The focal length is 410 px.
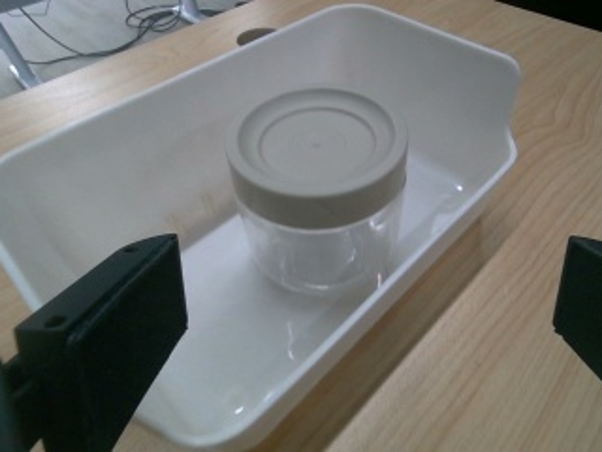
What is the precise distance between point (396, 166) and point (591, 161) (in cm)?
21.2

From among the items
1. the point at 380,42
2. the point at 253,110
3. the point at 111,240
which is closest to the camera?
the point at 253,110

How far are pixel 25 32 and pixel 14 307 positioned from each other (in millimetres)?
2137

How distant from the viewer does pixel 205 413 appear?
0.196 meters

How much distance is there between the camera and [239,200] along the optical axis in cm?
17.8

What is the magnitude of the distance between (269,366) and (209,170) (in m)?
0.120

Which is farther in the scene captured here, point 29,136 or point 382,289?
point 29,136

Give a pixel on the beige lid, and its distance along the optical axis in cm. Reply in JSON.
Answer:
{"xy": [315, 149], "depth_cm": 17.6}

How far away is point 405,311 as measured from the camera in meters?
0.218

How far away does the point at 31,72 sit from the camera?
5.242 ft

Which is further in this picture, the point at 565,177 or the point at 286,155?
the point at 565,177

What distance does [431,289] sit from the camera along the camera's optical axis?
0.226 metres

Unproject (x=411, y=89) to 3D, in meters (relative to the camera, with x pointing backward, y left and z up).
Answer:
(-0.261, -0.072, 0.089)

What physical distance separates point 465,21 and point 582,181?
25.3cm

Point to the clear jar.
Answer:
(322, 242)

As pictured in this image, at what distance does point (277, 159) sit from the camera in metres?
0.174

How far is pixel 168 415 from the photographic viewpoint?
0.624ft

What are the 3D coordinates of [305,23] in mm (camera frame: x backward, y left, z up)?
(-251, -3, 124)

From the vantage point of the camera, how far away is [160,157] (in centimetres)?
22.6
